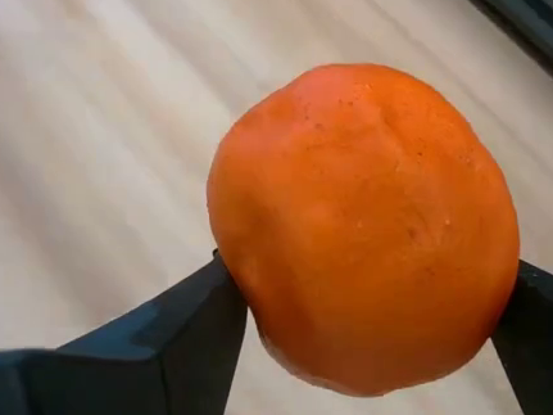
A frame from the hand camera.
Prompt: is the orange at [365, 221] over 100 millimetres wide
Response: Nope

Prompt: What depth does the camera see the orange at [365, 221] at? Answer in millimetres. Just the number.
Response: 73

